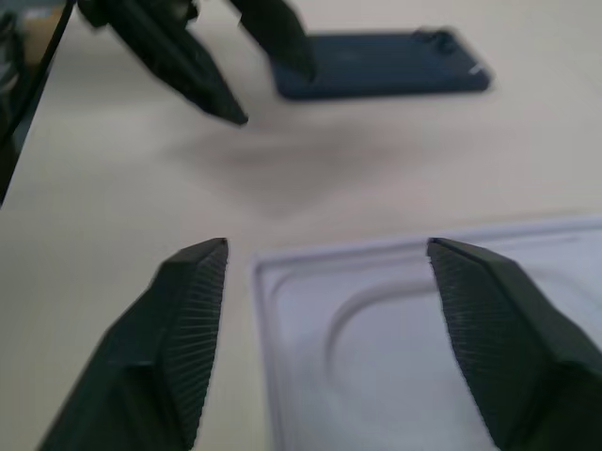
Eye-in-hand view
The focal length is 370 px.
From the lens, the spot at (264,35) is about 186 millimeters away.
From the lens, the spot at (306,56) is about 189 millimeters away.
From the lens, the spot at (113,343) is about 60 millimeters away.
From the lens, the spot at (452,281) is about 88 millimeters away.
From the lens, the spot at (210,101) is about 153 millimeters away.
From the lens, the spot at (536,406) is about 60 millimeters away.
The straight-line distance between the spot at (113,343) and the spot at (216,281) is 31 millimeters.
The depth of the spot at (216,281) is 89 millimeters.
